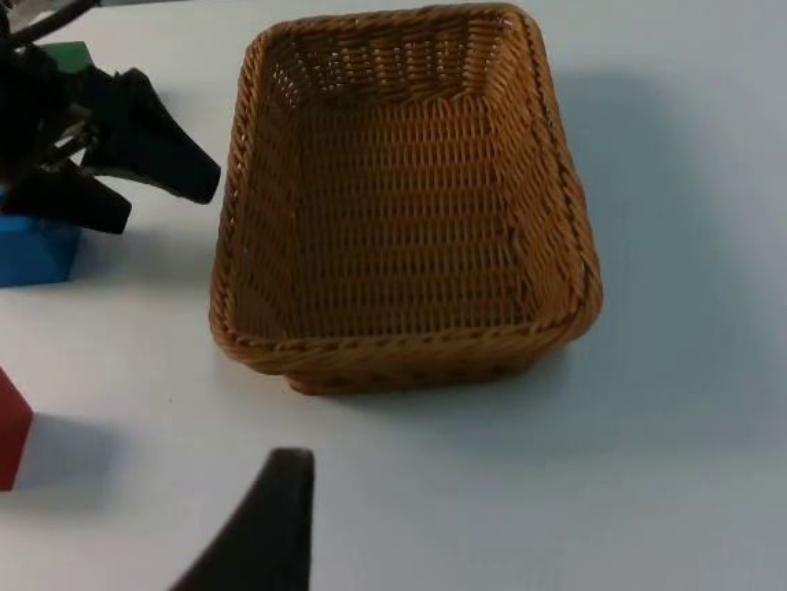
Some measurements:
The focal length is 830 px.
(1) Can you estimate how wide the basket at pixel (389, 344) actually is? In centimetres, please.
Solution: 19.7
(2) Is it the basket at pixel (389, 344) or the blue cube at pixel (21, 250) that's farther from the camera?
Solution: blue cube
